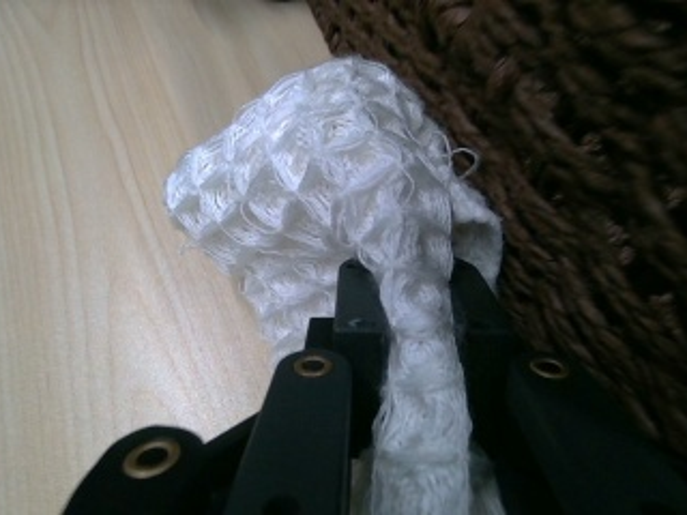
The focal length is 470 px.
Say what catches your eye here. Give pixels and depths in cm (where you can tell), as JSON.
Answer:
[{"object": "brown woven basket", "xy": [655, 183]}, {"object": "white knitted cloth", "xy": [333, 215], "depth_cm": 9.4}]

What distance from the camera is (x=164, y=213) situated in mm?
165

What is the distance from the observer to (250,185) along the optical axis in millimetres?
100

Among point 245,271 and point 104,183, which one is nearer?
point 245,271

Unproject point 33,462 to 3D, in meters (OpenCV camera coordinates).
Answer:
(-0.084, 0.056, 0.128)

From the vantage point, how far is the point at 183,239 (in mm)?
160

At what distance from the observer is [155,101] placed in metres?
0.19

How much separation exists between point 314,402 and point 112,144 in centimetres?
15.9

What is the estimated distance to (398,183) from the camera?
0.09m

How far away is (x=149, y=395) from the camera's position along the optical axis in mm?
135

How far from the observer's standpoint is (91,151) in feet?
0.59

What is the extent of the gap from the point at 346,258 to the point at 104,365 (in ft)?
0.29

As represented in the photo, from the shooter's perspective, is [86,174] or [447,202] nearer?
[447,202]

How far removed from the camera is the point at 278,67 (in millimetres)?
199

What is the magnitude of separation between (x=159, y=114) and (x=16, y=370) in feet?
0.34

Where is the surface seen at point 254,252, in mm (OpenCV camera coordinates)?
(-22, -1, 115)

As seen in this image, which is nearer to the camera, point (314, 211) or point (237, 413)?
point (314, 211)
